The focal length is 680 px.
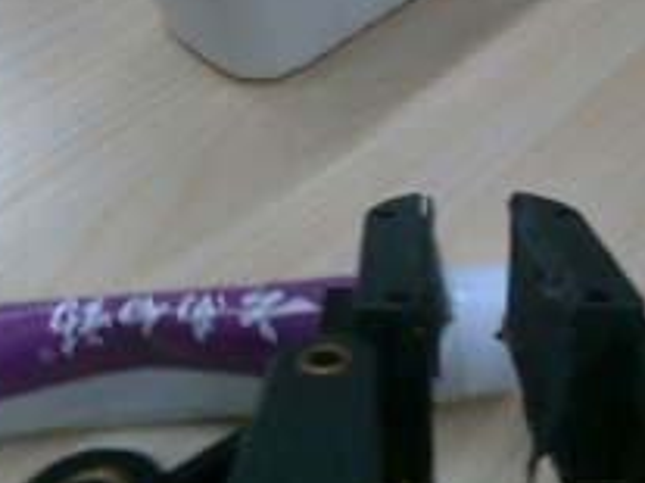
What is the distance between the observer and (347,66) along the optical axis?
0.772 ft

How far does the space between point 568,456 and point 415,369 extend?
2.1 cm

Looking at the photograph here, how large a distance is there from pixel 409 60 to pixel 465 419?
0.129m

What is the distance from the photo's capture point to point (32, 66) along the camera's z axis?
0.255m

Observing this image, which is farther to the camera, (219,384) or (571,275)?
(219,384)

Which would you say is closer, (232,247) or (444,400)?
(444,400)

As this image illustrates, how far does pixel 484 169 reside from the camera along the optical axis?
0.200m

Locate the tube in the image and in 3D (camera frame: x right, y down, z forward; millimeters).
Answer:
(35, 350), at (-58, 22, 150)

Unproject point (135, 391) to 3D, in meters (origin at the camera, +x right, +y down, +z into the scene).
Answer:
(-0.040, 0.032, 0.155)

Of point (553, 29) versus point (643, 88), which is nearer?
point (643, 88)

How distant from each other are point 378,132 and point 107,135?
3.47 inches

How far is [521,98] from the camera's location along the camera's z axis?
0.216 metres

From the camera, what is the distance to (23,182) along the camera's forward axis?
0.725 feet

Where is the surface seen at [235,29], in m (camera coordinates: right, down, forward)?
(-0.027, -0.067, 0.215)

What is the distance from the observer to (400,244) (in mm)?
91

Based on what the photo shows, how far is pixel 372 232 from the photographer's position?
9.5 cm

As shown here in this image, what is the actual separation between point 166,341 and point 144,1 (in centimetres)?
17.5

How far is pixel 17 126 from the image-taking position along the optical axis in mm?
237
